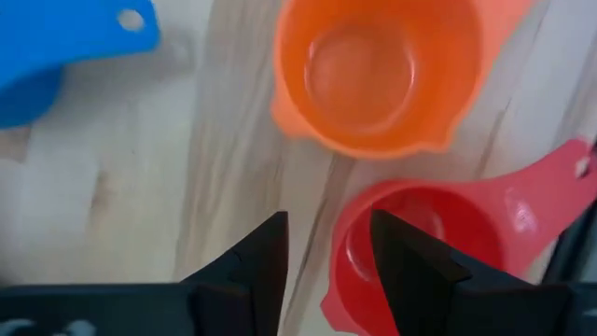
The red cup @ (474, 225) is positioned to the gripper's right.
Ignoring sideways offset, the red cup @ (474, 225) is ahead of the fingertips along the gripper's pointing direction by 43 millimetres.
The gripper's vertical error to the red cup @ (474, 225), expressed in its own frame, is 26 millimetres down.
